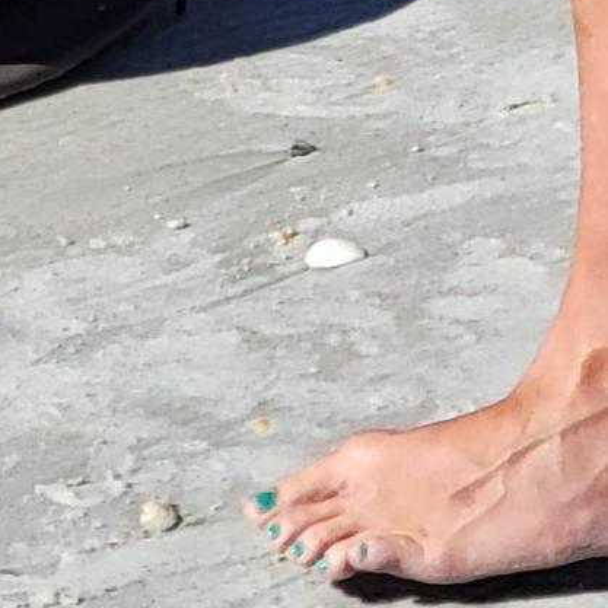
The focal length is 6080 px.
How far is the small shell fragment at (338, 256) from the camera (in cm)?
668.4
